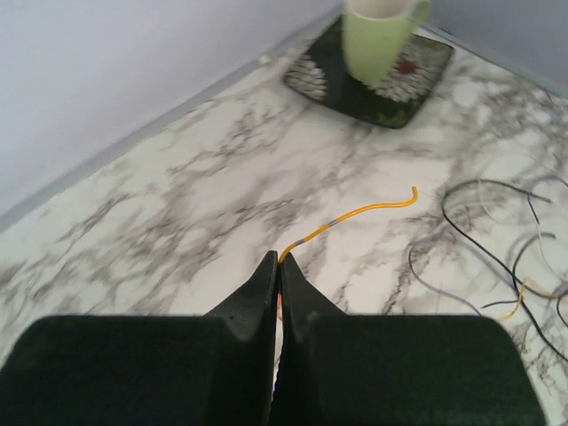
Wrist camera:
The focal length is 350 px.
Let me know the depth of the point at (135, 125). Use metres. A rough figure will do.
0.52 m from the camera.

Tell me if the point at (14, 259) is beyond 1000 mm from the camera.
no

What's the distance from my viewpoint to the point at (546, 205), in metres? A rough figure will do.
Depth: 0.40 m.

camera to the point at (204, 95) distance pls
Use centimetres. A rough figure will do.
Depth: 54 cm.

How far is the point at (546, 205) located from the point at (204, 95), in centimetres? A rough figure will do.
Approximately 48 cm.

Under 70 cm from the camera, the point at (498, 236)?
yes

